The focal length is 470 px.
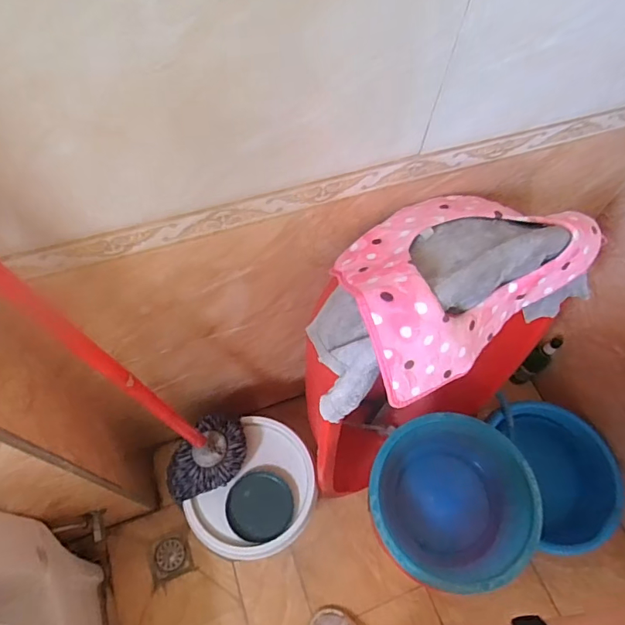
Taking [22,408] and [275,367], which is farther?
[275,367]

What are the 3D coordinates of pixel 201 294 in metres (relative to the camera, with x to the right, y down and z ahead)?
(-0.190, -0.031, 0.803)

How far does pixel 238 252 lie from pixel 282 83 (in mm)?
290

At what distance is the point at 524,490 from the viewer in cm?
102.5

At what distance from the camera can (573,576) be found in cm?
126.4

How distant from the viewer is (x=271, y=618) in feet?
4.005

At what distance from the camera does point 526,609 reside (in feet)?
4.014

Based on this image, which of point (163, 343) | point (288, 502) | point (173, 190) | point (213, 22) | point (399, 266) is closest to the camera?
point (213, 22)

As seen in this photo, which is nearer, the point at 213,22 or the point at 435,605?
the point at 213,22

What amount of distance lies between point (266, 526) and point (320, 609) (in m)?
0.382

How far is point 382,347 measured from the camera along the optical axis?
23.94 inches

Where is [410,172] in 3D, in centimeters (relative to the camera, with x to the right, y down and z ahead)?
(15.2, -21.7, 72.8)

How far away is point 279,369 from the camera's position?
1.257 meters

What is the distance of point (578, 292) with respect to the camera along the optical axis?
88.9 centimetres

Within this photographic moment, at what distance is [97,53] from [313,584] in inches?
51.03

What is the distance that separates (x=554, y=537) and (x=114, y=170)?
4.661 feet

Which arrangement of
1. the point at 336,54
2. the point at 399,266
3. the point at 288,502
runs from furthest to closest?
the point at 288,502 > the point at 399,266 > the point at 336,54

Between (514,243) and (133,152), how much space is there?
493mm

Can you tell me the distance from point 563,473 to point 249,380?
91.7cm

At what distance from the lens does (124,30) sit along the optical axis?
0.403 meters

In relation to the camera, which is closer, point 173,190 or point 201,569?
point 173,190

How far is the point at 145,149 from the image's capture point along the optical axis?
1.669 ft

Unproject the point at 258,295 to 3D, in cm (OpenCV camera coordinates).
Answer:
(-10.3, -3.2, 90.0)
